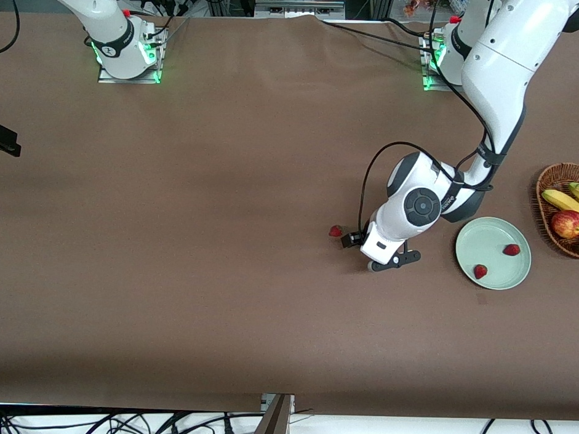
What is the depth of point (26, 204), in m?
1.12
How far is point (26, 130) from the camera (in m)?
1.21
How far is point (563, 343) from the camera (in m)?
1.01
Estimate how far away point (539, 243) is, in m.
1.09
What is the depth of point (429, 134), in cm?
119.4
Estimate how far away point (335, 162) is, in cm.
117.0
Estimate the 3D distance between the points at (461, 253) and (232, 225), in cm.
62.0
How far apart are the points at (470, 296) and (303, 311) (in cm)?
43.7
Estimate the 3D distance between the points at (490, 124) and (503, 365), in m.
0.62
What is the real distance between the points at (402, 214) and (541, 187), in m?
0.64
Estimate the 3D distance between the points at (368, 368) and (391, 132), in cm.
66.9
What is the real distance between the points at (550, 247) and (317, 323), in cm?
66.4
